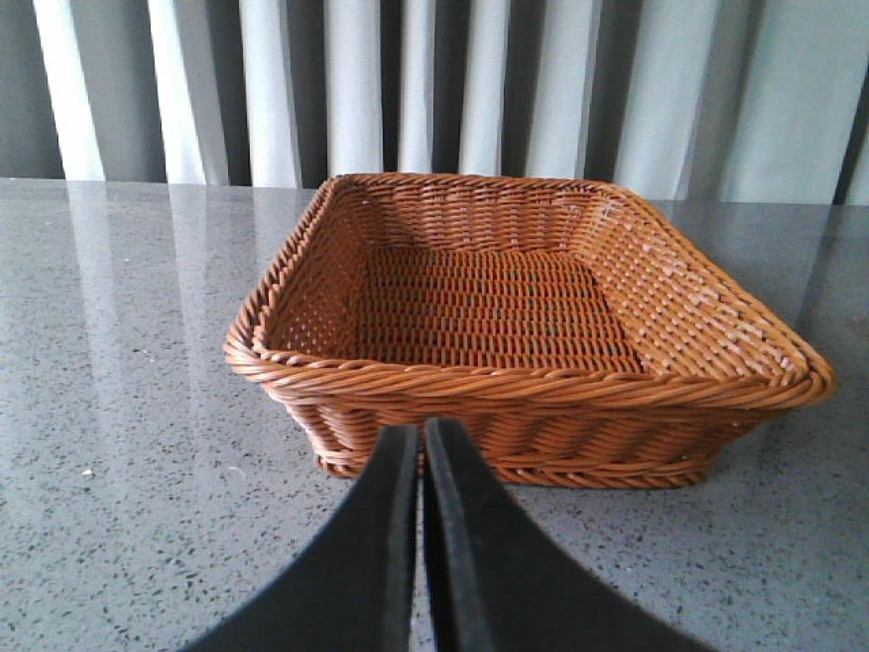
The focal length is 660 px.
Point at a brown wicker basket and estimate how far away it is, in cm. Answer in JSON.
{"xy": [531, 386], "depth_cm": 24.5}
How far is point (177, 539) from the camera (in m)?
0.260
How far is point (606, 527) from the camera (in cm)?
27.4
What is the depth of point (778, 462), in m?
0.317
